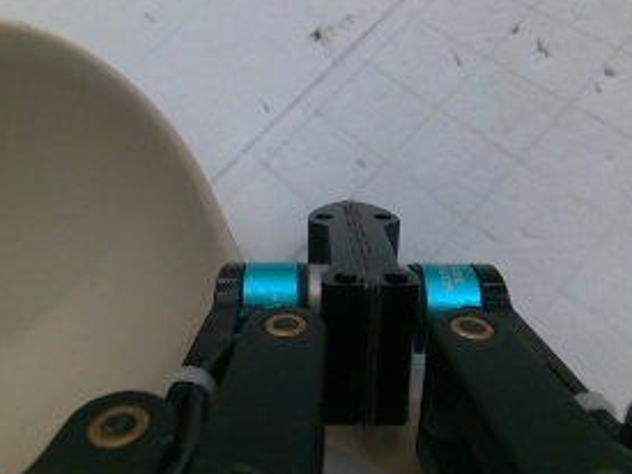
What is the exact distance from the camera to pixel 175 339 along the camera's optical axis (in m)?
0.096

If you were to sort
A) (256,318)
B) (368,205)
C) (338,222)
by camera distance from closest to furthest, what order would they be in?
(256,318), (338,222), (368,205)

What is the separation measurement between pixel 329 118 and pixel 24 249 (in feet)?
0.258

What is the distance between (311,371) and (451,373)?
18mm

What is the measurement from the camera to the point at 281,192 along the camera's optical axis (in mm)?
121

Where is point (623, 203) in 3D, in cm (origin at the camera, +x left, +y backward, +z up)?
(-6.6, -10.8, 0.7)

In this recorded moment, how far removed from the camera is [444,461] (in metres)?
0.072

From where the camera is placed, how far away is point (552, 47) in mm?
125

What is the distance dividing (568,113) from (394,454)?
8.6cm

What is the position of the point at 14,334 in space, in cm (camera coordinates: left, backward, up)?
(6.3, -10.2, -2.0)

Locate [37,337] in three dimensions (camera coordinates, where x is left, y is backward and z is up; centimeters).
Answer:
(5.8, -10.1, -2.1)

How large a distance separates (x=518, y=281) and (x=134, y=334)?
79 mm

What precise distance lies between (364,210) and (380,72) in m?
0.048

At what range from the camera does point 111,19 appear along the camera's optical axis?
0.155 metres

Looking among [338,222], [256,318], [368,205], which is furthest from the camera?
[368,205]

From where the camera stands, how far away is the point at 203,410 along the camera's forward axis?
0.061 metres

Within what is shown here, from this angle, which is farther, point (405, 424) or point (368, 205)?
point (368, 205)

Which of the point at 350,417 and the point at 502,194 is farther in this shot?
the point at 502,194

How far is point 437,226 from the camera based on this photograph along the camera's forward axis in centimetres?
11.3

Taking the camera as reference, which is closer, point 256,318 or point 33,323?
point 256,318

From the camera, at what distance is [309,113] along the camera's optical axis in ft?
0.422

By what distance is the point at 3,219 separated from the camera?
0.111m

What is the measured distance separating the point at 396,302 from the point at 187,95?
93 mm
